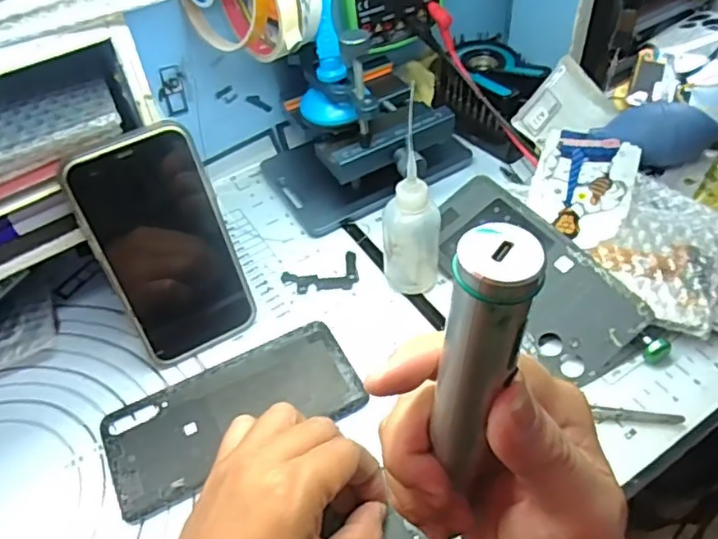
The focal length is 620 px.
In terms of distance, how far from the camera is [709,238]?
404 mm

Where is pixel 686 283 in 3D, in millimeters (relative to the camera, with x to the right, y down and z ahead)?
(208, 8, 394)

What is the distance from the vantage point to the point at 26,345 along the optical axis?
40.4 centimetres

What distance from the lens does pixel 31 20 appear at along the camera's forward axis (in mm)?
286

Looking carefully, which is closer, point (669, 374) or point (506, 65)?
point (669, 374)

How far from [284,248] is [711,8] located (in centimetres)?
48.3

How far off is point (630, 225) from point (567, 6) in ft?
0.685

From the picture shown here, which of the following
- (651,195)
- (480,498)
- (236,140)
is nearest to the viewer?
(480,498)

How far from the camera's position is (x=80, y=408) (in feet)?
1.293

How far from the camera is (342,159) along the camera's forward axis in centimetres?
43.2

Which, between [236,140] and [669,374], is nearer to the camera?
[669,374]

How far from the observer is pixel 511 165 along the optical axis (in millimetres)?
518

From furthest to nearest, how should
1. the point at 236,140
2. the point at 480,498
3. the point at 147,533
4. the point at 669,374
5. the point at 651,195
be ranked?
the point at 236,140
the point at 651,195
the point at 669,374
the point at 147,533
the point at 480,498

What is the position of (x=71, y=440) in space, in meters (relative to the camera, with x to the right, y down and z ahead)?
(-0.175, 0.104, 0.380)

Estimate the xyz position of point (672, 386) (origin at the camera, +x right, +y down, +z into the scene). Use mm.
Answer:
(191, 71, 381)

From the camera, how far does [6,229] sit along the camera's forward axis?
0.355 metres

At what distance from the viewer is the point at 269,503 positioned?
0.267 metres

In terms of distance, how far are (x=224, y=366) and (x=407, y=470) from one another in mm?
211

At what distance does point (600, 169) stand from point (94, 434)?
38.7 centimetres

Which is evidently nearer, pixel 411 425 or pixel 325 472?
pixel 411 425

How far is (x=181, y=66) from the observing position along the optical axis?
44.6cm

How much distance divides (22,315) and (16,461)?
3.94 inches
